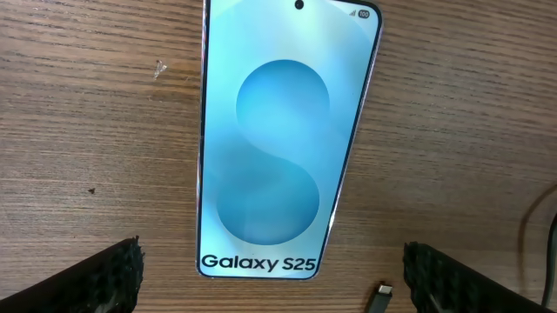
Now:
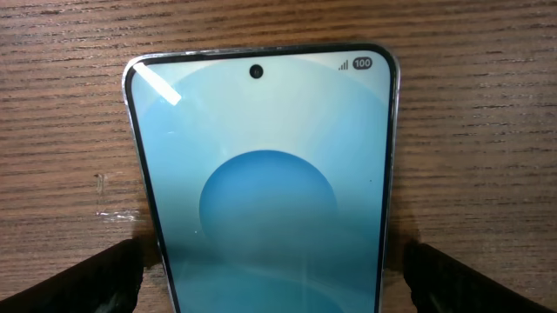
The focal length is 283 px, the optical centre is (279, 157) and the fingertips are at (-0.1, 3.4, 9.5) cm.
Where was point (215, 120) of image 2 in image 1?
[264, 33]
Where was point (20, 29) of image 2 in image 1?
out of view
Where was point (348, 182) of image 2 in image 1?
[339, 91]
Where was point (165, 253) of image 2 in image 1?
[203, 132]
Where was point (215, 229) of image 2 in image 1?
[245, 114]
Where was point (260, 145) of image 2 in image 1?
[289, 56]
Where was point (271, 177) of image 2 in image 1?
[291, 80]
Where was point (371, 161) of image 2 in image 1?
[355, 80]
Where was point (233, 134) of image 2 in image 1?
[273, 45]
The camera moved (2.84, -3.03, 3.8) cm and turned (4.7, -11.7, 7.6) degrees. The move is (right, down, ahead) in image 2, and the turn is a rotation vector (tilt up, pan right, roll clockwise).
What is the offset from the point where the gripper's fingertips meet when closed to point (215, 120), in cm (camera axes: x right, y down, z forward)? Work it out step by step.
In image 1: (264, 33)
Lens distortion: small
Without the rotation = (264, 33) rotated by (-4.7, 11.7, -7.6) degrees = (307, 58)
Parallax in x = 307 - 215 = 92 px
Pixels from centre = 307 - 279 = 28 px
Depth = (focal length · move right - pixels from centre · move ahead) / parallax = (283 · 2.84 - 28 · 3.8) / 92 = (803.72 - 106.4) / 92 = 697.32 / 92 = 7.6 cm
Right of the camera = (x - centre x) · depth / focal length = (215 - 279) · 7.6 / 283 = -1.7 cm
Down from the camera = (y - centre y) · depth / focal length = (120 - 157) · 7.6 / 283 = -1.0 cm
Offset = (right, down, depth) - fingertips = (-1.7, -1.0, 7.6) - (-0.1, 3.4, 9.5) = (-1.6, -4.4, -1.9) cm
Between the fingers? no
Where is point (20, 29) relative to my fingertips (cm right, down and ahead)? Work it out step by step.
In image 1: out of view, so can't triangulate
Estimated depth ≈ 7.6 cm
Right of the camera = (x - centre x) · depth / focal length = (20 - 279) · 7.6 / 283 = -7.0 cm
Down from the camera = (y - centre y) · depth / focal length = (29 - 157) · 7.6 / 283 = -3.4 cm
Offset = (right, down, depth) - fingertips = (-7.0, -3.4, 7.6) - (-0.1, 3.4, 9.5) = (-6.9, -6.8, -1.9) cm
Between the fingers? no
